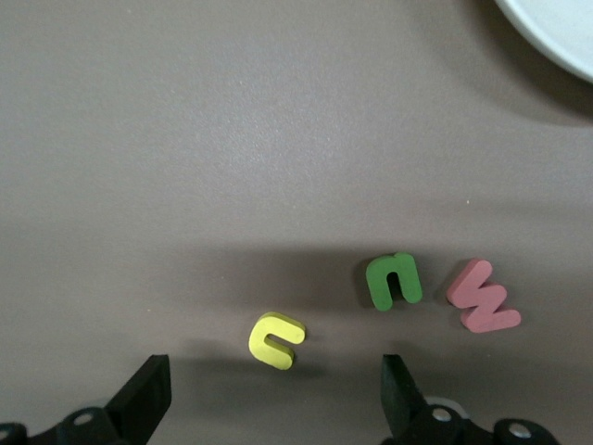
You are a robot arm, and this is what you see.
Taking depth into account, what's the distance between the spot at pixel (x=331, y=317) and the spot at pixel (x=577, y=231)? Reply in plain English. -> I get 0.125 m.
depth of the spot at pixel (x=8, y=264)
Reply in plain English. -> That's 0.179 m.
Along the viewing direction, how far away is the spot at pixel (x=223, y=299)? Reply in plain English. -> 0.177 m from the camera.
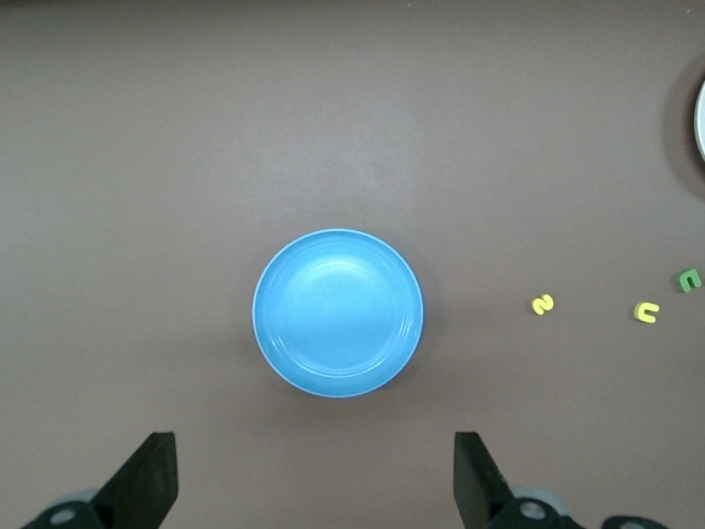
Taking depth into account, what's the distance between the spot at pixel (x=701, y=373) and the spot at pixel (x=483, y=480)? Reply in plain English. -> I get 0.617 m.
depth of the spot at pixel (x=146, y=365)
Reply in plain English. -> That's 0.568 m.
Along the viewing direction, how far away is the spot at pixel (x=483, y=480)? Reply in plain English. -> 0.119 m from the camera.
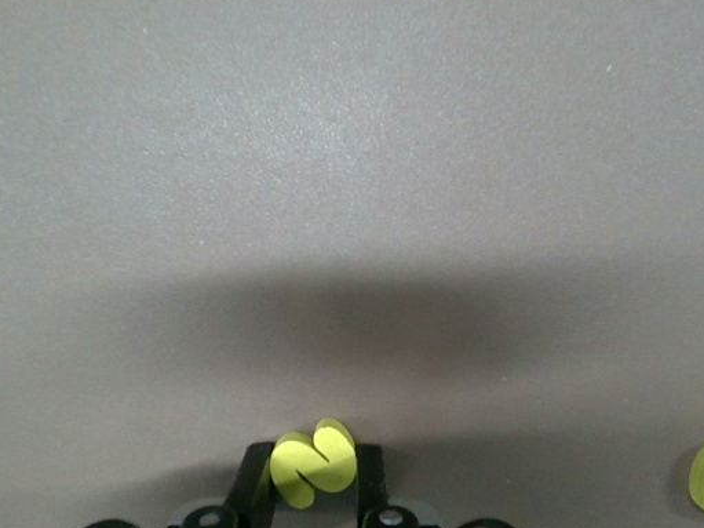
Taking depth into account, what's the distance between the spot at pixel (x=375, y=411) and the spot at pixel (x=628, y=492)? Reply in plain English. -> I get 0.079 m.
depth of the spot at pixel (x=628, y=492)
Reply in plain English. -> That's 0.156 m.
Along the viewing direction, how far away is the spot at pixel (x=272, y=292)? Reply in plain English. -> 0.151 m from the camera.
